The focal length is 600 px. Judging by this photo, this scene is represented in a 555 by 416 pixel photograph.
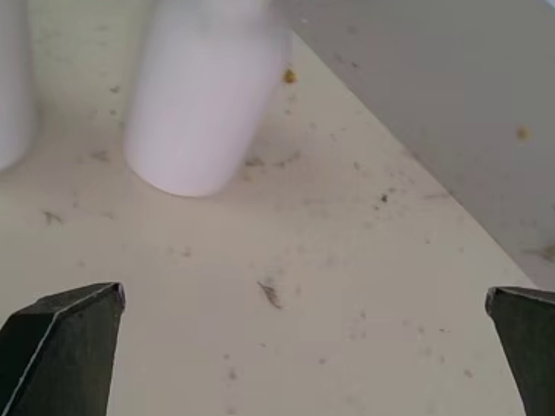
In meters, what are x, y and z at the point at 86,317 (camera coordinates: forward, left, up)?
(0.083, 0.027, -0.015)

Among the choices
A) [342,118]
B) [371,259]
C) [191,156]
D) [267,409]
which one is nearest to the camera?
[267,409]

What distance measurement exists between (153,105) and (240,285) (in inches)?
4.42

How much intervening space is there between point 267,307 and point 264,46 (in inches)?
5.68

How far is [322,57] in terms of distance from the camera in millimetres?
527

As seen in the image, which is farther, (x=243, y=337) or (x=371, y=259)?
(x=371, y=259)

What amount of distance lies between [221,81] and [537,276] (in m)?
0.296

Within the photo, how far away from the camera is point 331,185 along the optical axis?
433mm

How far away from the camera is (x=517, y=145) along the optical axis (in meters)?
0.561

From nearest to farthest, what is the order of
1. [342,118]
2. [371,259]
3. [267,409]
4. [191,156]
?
[267,409]
[191,156]
[371,259]
[342,118]

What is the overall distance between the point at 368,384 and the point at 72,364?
0.941 feet

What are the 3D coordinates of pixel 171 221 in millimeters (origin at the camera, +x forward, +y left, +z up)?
(358, 63, -8)

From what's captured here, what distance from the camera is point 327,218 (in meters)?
0.410

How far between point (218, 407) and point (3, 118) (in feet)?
0.600

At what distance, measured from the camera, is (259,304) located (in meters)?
0.347

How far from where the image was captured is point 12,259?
303mm

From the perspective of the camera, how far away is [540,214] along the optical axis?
0.509 meters

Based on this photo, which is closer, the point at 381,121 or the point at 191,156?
the point at 191,156

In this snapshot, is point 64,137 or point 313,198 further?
point 313,198

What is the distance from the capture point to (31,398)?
6.4 cm

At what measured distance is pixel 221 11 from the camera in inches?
11.30

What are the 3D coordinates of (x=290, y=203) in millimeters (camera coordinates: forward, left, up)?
(406, -9, 3)

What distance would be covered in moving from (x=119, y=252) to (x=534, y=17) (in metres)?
0.642
